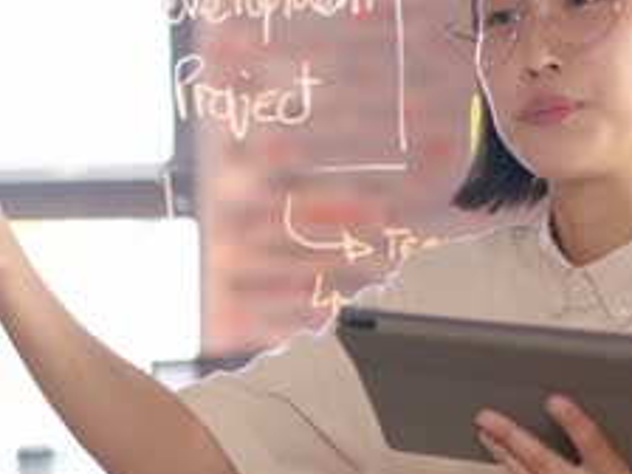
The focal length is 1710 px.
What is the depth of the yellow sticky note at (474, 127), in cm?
243.0
